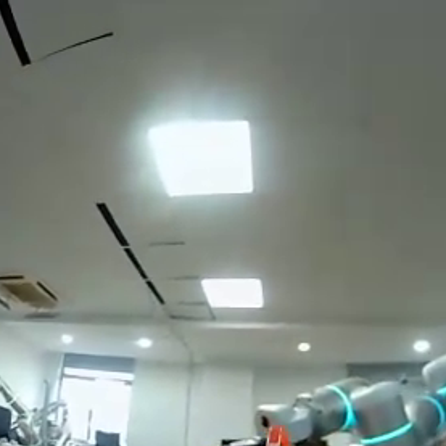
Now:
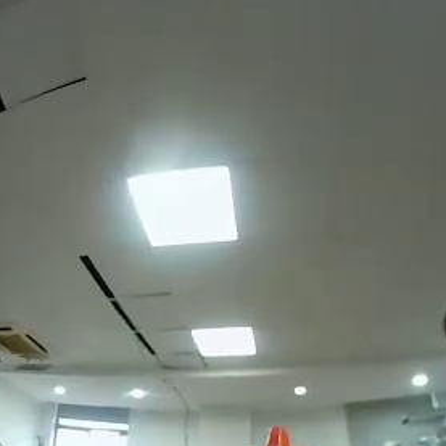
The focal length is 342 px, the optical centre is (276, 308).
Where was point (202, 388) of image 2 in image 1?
[208, 340]
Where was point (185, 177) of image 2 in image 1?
[205, 130]
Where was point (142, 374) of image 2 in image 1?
[150, 323]
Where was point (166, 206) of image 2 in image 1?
[185, 157]
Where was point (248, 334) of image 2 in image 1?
[257, 286]
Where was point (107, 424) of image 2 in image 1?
[112, 373]
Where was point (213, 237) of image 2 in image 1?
[229, 189]
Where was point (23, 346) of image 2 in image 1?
[33, 295]
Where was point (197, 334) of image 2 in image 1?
[207, 284]
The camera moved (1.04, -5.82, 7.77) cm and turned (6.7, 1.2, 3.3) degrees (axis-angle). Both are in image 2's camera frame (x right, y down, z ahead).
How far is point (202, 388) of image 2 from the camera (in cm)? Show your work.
In image 1: (208, 340)
Lens distortion: small
Corrected for the turn = (208, 340) rotated by (-6.7, -1.2, -3.3) degrees = (202, 385)
Disparity in y = 385 - 388 = -3 px, too small to triangulate
Depth: about 448.8 cm
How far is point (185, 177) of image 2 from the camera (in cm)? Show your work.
In image 1: (205, 130)
Lens distortion: too large to triangulate
Depth: about 172.3 cm
